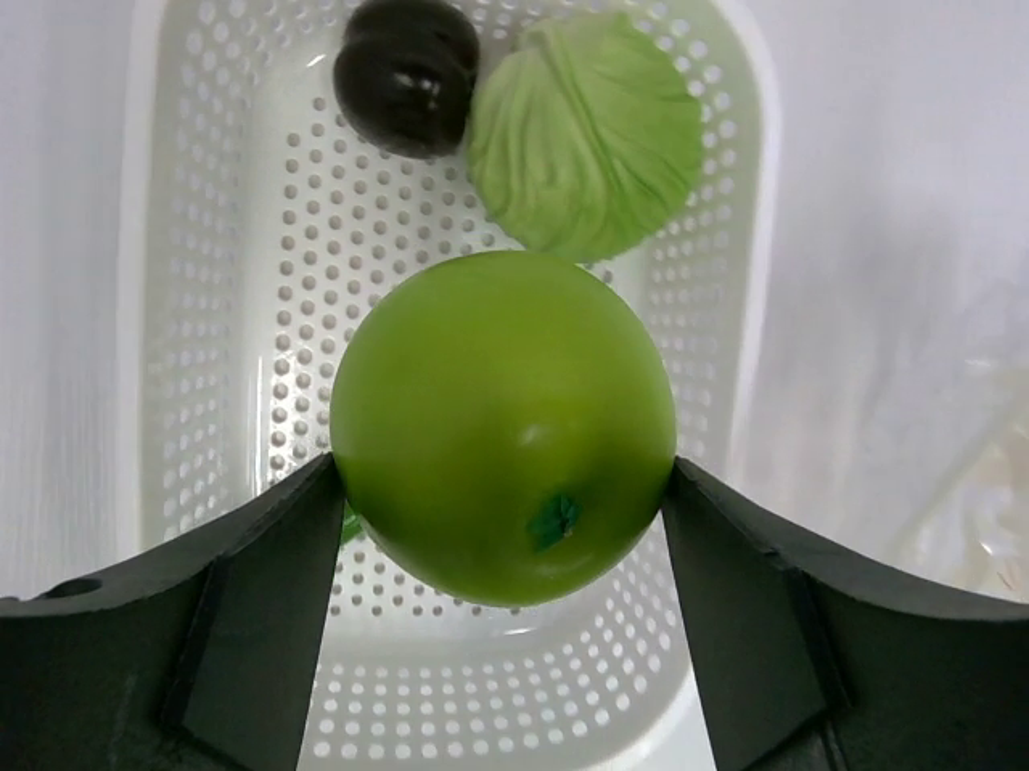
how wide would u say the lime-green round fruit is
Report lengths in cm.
7.2cm
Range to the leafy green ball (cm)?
23.8cm
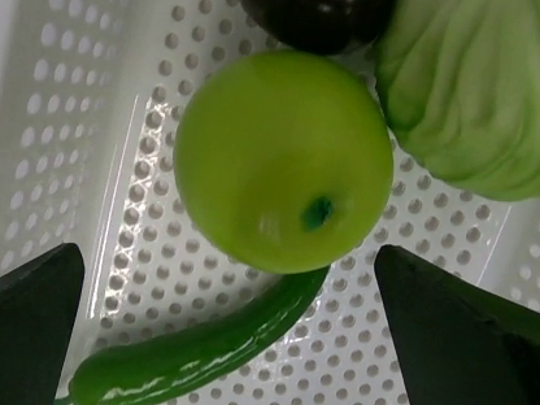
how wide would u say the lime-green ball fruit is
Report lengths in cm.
7.4cm
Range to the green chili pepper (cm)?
23.3cm
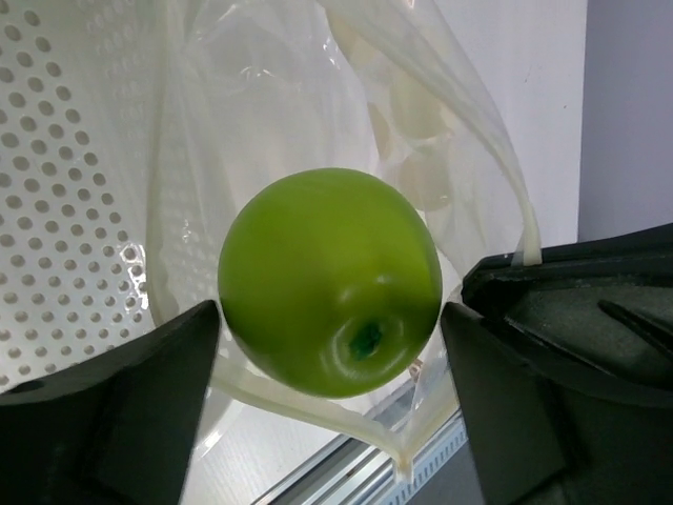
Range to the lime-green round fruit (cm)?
11.5cm
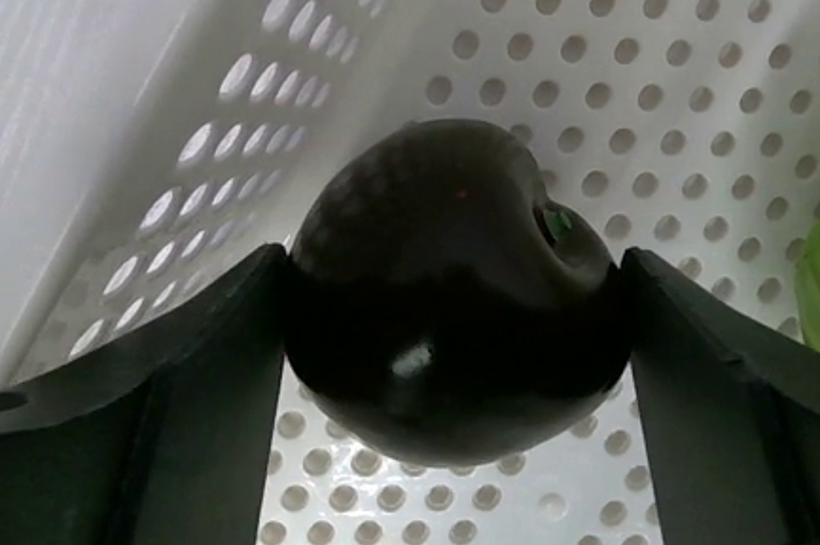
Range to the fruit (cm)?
11.6cm
